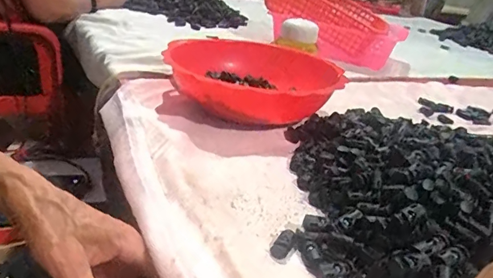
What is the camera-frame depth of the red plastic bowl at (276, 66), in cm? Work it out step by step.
Opposite edges: (166, 63), (345, 76)
True span across the line of sight ≈ 25.6 cm
Span in pixels = √((345 − 166)² + (76 − 63)²) = 179 px
Focal length ≈ 450 px
Depth = focal length × true span ÷ span in pixels = 450 × 25.6 ÷ 179 = 64.4 cm
